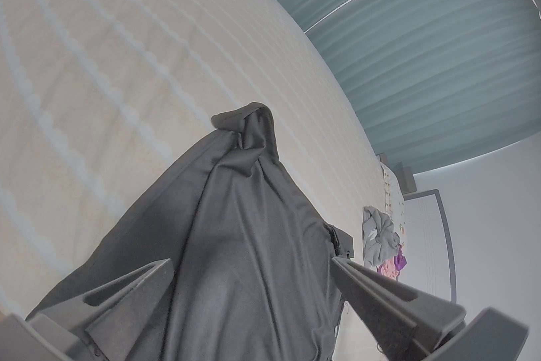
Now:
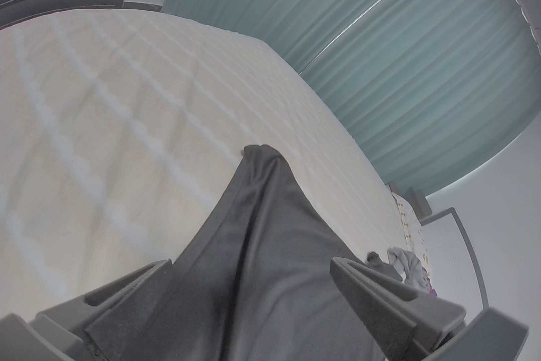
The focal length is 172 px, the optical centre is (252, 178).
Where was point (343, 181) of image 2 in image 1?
[328, 134]
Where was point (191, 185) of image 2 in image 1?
[189, 102]
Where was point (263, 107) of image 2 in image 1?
[259, 55]
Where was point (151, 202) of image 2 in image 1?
[158, 110]
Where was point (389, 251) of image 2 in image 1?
[365, 208]
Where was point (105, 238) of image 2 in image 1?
[122, 130]
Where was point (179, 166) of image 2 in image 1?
[181, 88]
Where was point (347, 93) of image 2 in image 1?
[351, 58]
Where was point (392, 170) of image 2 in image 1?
[384, 141]
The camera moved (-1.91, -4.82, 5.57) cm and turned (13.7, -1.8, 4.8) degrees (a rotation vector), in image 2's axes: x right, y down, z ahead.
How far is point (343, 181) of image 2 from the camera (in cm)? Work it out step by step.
In image 1: (328, 134)
Lens distortion: too large to triangulate
Depth: about 48.0 cm
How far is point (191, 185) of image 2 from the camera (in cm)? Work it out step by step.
In image 1: (189, 102)
Lens distortion: too large to triangulate
Depth: about 17.6 cm
